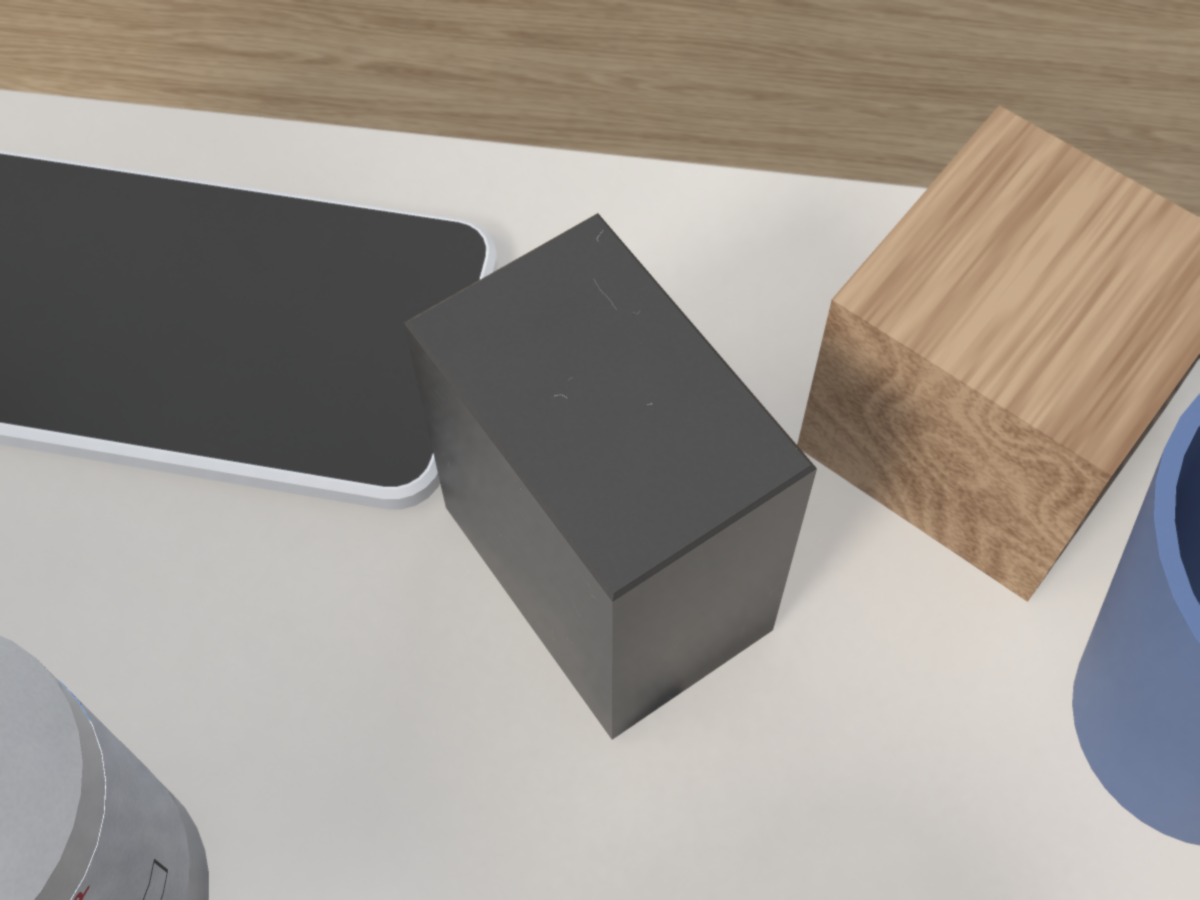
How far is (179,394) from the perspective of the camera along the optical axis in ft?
1.034

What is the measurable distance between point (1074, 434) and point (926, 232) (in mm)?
47

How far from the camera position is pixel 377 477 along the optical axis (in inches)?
12.03

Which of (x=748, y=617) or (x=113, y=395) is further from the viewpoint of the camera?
(x=113, y=395)

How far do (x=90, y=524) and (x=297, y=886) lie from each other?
0.089 metres

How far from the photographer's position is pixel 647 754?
0.941ft

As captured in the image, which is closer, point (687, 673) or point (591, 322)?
point (591, 322)

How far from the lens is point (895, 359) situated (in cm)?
26.8

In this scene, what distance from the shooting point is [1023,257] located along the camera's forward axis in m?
0.271

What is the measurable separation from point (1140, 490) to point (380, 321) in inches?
6.52

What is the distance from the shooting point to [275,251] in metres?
0.332

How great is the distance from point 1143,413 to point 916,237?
0.168ft

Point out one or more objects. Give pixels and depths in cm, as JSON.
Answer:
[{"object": "cube", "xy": [1008, 348], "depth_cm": 26.2}]

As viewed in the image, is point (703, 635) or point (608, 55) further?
point (608, 55)

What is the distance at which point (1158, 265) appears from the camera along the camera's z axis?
27.0 cm

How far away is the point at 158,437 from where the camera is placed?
0.310 m

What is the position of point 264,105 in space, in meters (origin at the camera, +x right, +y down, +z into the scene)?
(-0.272, -0.280, 1.208)

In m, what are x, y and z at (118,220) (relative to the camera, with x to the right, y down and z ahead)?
(-0.109, -0.052, 0.336)
